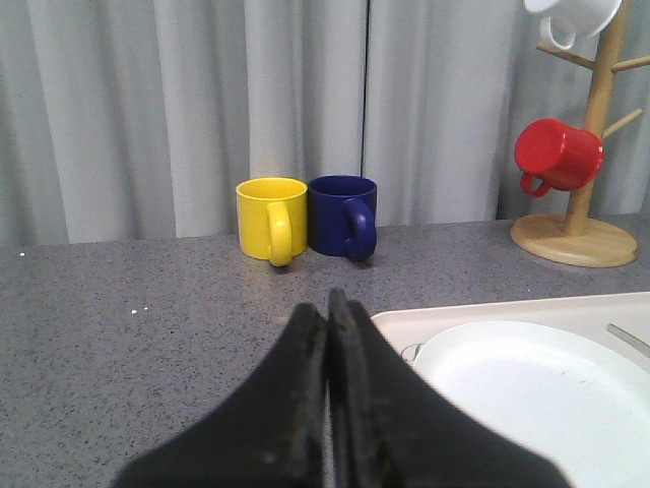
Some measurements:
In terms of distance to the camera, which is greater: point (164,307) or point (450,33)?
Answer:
Point (450,33)
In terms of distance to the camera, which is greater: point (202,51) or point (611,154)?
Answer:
Point (611,154)
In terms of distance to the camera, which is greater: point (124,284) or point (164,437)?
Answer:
Point (124,284)
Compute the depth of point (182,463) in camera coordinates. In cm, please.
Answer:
5.7 centimetres
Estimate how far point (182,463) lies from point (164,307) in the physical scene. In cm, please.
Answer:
48.4 centimetres
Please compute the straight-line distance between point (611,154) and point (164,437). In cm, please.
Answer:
69.5 centimetres
